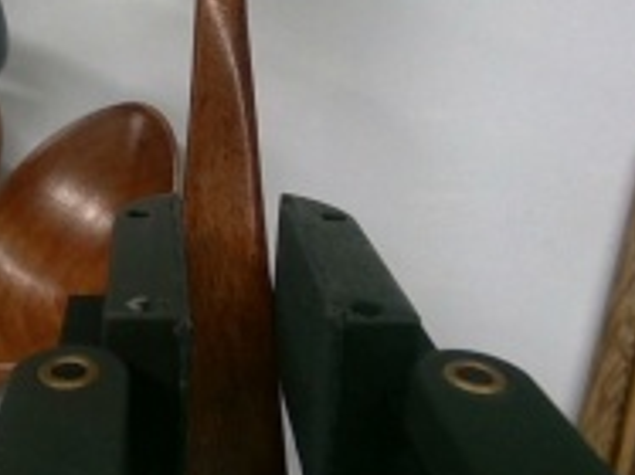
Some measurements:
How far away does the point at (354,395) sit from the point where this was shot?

About 7.5 cm.

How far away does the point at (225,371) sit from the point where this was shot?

About 9.0 cm.

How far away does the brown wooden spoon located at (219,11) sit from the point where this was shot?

About 11.5 cm.

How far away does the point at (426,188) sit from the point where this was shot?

About 18.2 cm.

